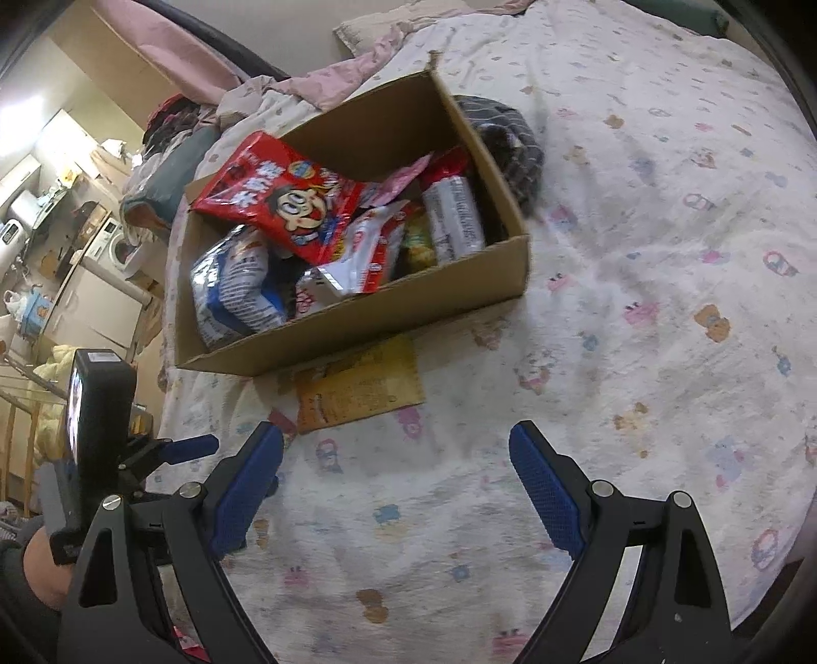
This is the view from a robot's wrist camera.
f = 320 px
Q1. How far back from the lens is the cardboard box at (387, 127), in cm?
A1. 24 centimetres

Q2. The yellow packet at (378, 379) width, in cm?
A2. 5 centimetres

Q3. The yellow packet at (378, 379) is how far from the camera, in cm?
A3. 23 centimetres

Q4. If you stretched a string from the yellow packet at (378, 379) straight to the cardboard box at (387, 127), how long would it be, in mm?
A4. 222 millimetres

